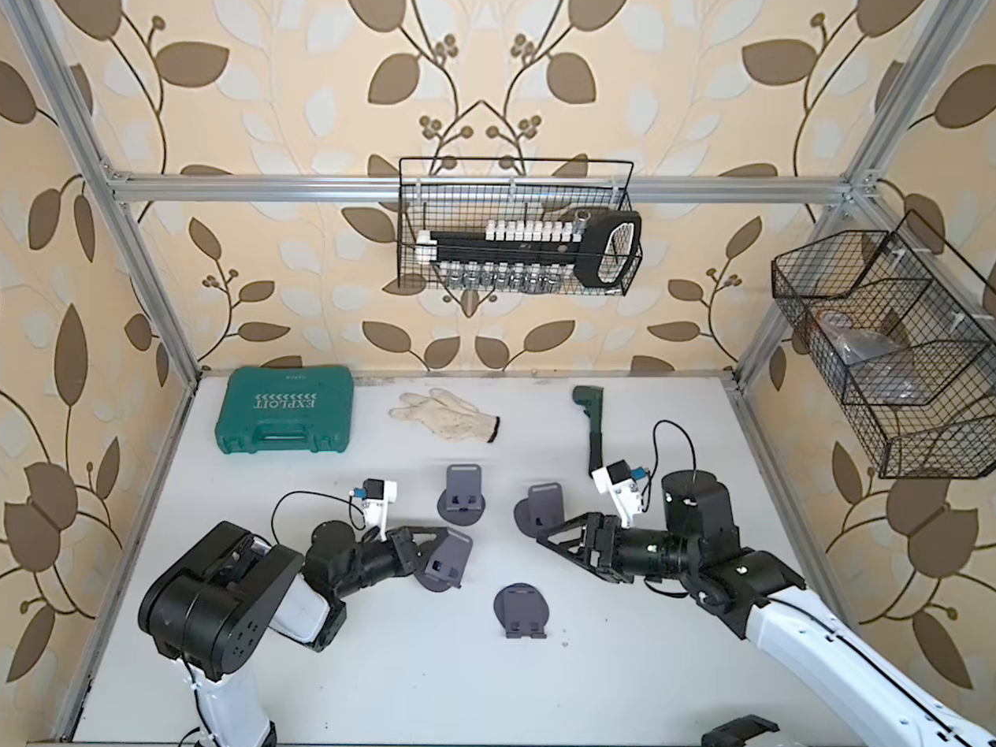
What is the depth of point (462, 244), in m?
0.844
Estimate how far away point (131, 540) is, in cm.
104.3
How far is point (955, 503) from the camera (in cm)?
77.6
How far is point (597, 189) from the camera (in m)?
0.911
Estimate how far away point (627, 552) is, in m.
0.685
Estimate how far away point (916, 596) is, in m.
0.835
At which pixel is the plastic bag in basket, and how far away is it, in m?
(879, 366), 0.710 m
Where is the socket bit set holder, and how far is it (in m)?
(590, 249), 0.845 m
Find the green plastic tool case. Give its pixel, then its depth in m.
(263, 407), 1.113 m
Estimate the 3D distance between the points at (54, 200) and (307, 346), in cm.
49.1
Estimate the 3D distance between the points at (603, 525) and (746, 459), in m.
0.566
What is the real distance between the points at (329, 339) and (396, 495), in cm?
47.0
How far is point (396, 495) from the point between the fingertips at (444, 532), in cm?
10.1
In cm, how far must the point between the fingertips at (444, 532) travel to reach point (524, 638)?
19.5
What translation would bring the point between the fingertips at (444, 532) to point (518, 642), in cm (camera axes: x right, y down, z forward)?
10.9, 16.1, -2.1
